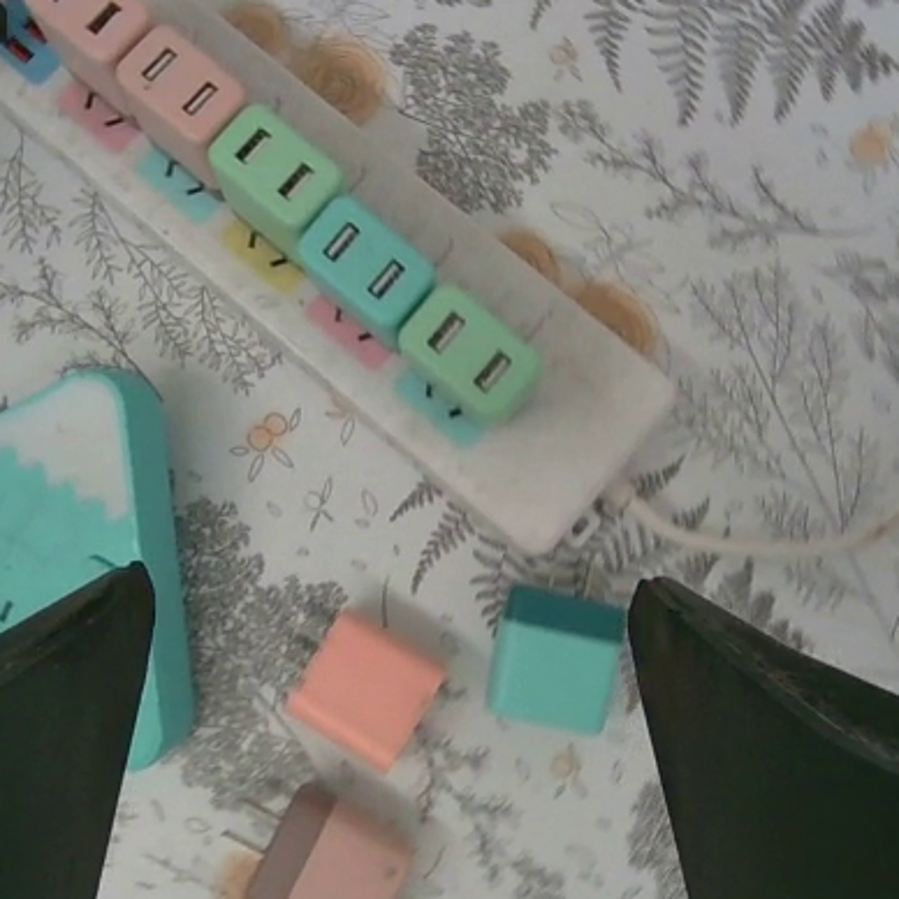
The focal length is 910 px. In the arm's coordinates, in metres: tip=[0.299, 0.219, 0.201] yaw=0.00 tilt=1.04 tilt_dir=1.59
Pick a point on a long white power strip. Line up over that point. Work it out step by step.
Long white power strip: pixel (582, 446)
Spot straight below the gripper: (417, 617)
Gap right in the image ≈ 0.058 m
Gap up in the image ≈ 0.057 m
Image right, in the arm's axes = (cos(yaw), sin(yaw)) = (cos(0.00), sin(0.00)) = (1.000, 0.000)
Image up, in the arm's axes = (-sin(yaw), cos(yaw)) = (0.000, 1.000)
Move = gap right · image right + gap up · image up = 0.058 · (1.000, 0.000) + 0.057 · (0.000, 1.000) = (0.058, 0.057) m
Target = tip + move = (0.299, 0.219) + (0.058, 0.057) = (0.357, 0.276) m
Length of the move = √(0.058² + 0.057²) = 0.081 m
Lined up before moving (within 0.02 m)? 0.081 ≥ 0.02, so no
